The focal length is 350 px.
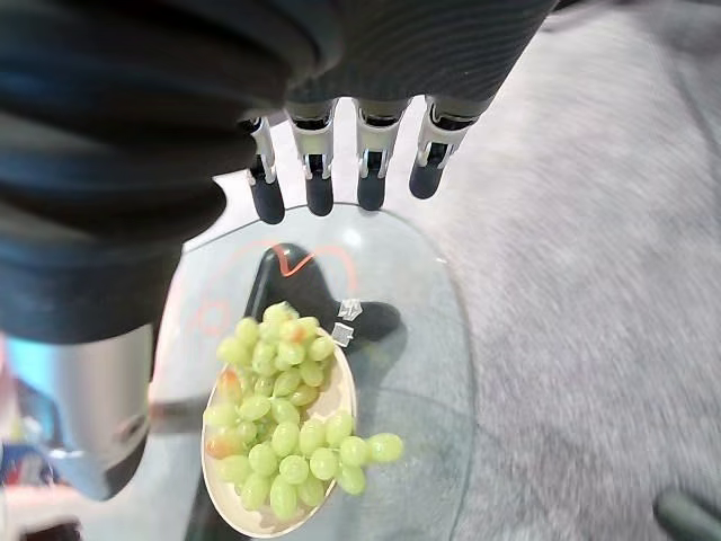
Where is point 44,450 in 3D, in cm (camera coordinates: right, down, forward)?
(-6.1, 3.3, 7.3)

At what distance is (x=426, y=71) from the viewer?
0.264ft

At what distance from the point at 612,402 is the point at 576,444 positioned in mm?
83

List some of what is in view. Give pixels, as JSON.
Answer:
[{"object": "plate", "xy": [340, 397]}, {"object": "grapes", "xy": [279, 422]}]

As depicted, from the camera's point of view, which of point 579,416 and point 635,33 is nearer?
point 579,416

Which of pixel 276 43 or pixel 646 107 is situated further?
pixel 646 107

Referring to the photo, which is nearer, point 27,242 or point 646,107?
point 27,242

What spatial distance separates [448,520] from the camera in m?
0.27

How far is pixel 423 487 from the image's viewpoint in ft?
0.88

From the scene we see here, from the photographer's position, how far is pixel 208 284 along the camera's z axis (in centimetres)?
54.9

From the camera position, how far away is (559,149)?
710 millimetres

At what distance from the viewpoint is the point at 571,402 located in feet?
1.86

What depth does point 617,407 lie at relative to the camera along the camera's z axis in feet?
1.75

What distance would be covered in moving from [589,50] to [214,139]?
0.99 metres

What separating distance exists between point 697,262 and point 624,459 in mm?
315

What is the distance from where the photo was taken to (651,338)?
0.54m

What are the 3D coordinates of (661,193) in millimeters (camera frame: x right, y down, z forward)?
(529, -157, 593)

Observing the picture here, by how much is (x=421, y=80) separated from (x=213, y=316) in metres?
0.48
